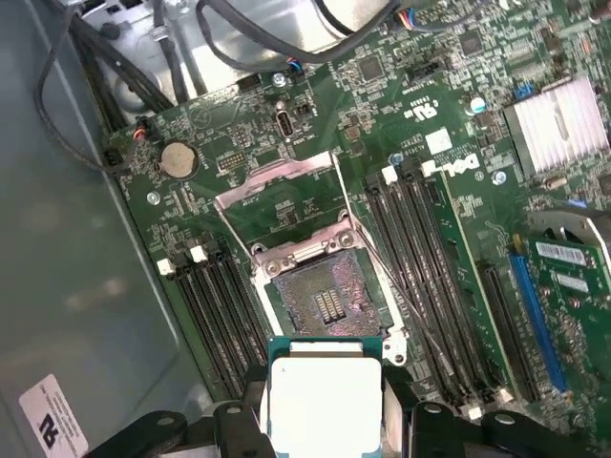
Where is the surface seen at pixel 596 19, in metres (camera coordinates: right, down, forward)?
(0.168, -0.124, 0.216)

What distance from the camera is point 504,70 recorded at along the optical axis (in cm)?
21.9

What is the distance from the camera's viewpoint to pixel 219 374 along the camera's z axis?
0.773ft

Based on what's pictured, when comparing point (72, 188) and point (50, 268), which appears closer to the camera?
point (50, 268)

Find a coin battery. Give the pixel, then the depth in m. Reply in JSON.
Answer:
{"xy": [179, 159], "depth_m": 0.220}

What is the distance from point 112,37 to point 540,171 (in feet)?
0.884

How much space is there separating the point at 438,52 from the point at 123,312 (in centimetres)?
22.5

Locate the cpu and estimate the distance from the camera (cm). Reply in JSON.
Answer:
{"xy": [325, 397], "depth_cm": 14.4}

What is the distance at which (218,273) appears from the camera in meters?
0.229

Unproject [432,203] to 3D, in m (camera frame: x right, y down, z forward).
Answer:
(0.075, -0.018, 0.219)

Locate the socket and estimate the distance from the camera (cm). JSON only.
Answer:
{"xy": [323, 302], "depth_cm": 22.8}

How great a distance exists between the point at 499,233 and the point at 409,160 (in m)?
0.077

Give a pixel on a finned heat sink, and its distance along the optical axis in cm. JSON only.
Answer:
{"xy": [558, 120], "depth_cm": 21.2}

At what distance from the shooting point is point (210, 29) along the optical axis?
23.1 cm

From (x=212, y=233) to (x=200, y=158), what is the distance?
4.5cm

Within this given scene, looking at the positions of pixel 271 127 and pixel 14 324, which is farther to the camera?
pixel 271 127

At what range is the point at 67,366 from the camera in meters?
0.140

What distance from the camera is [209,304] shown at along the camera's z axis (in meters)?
0.231

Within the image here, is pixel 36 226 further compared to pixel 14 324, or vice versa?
pixel 36 226

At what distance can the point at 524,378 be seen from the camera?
0.764 feet

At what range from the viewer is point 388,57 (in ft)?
0.718
